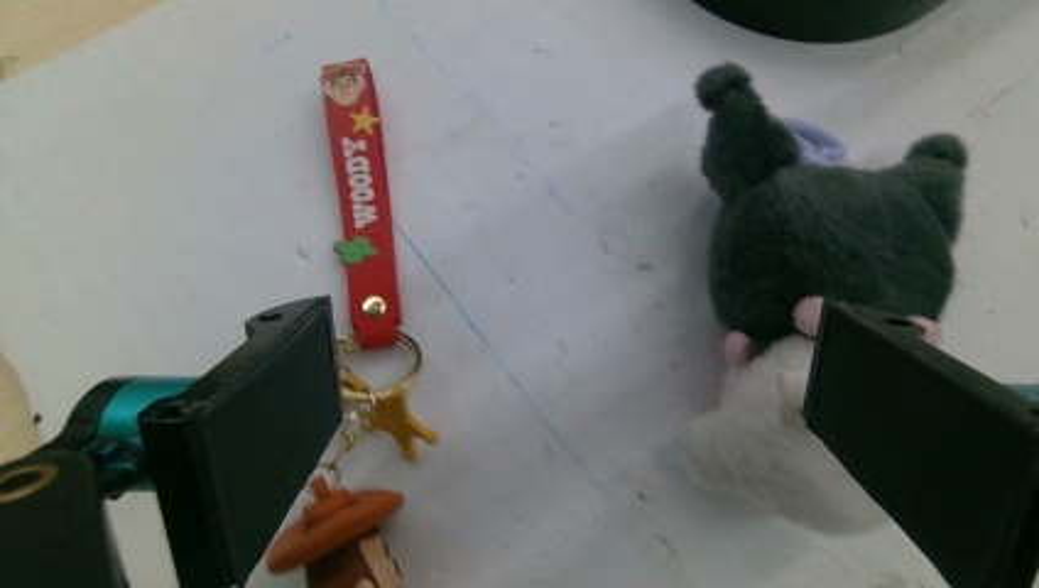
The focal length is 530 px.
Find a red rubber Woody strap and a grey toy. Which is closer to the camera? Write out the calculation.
Red rubber Woody strap: at (366, 256), depth ≈ 18.1 cm
Grey toy: at (839, 233), depth ≈ 13.3 cm
Compare the depths: 13.3 < 18.1
Answer: grey toy
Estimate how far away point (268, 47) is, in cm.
21.4
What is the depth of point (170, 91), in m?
0.208
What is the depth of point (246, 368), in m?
0.069
